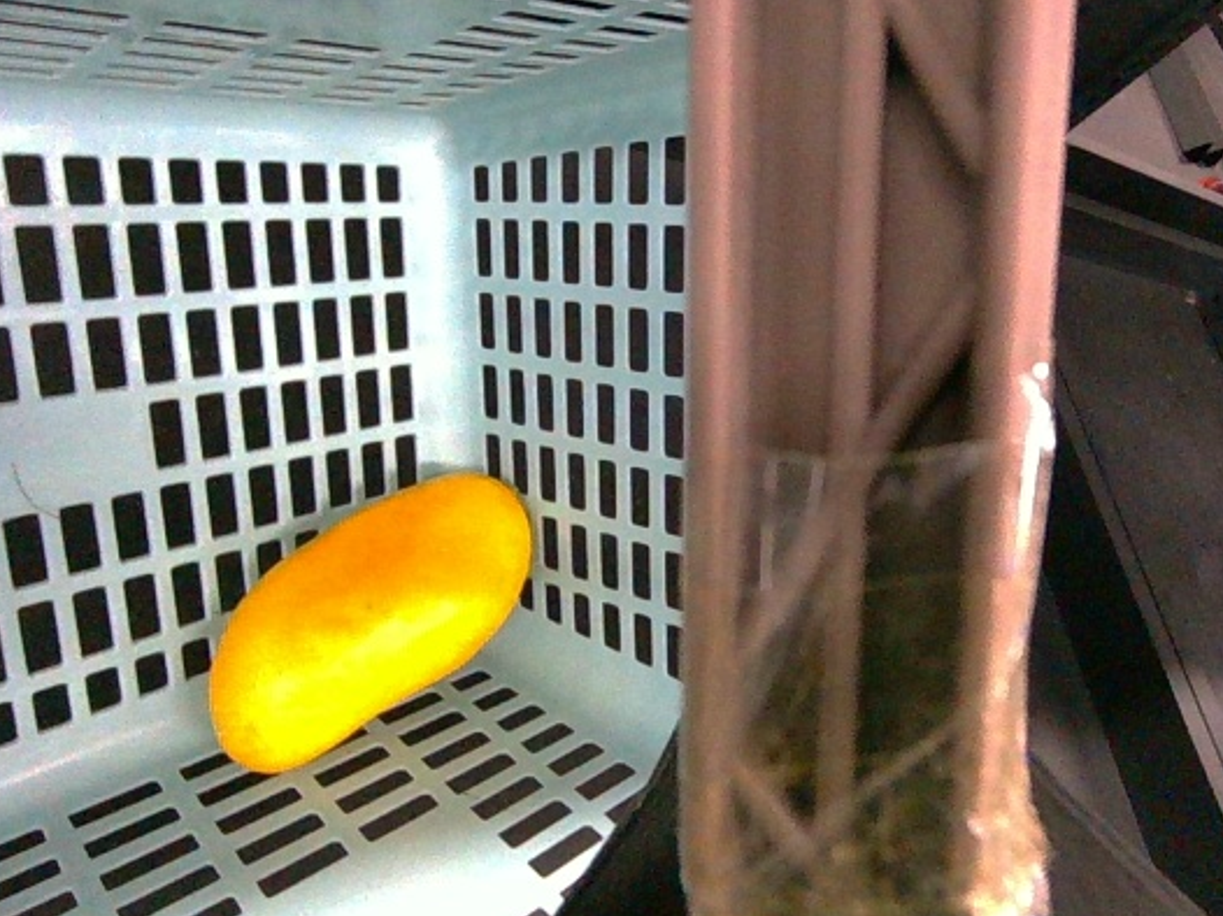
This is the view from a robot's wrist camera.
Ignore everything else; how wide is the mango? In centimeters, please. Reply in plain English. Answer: The mango is roughly 6.0 centimeters across.
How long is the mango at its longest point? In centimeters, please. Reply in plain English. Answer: Based on the photo, the length of the mango is estimated at 11.4 centimeters.
